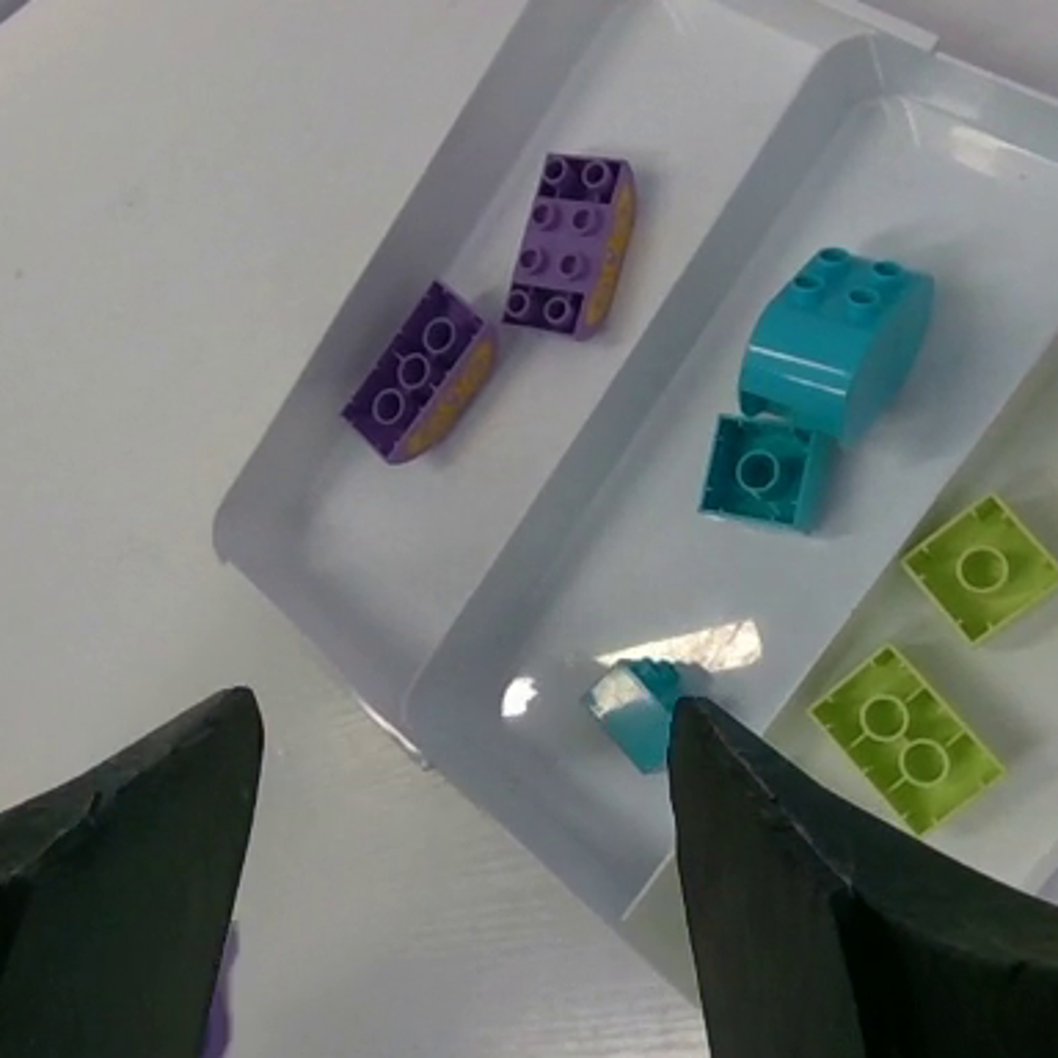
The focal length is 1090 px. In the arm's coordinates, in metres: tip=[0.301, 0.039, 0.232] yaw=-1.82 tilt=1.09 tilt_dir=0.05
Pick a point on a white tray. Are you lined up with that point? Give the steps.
White tray: pixel (927, 163)
Going straight down, the gripper lands at: (813, 722)
Offset right in the image ≈ 0.038 m
Offset up in the image ≈ 0.172 m
Image right, in the arm's axes = (cos(yaw), sin(yaw)) = (cos(-1.82), sin(-1.82)) = (-0.247, -0.969)
Image up, in the arm's axes = (-sin(yaw), cos(yaw)) = (0.969, -0.247)
Move = offset right × image right + offset up × image up = 0.038 × (-0.247, -0.969) + 0.172 × (0.969, -0.247) = (0.157, -0.079) m
Goal = tip + move = (0.301, 0.039) + (0.157, -0.079) = (0.458, -0.040) m
Length of the move = √(0.157² + (-0.079)²) = 0.176 m
Lined up (within 0.02 m)? 0.176 ≥ 0.02, so no
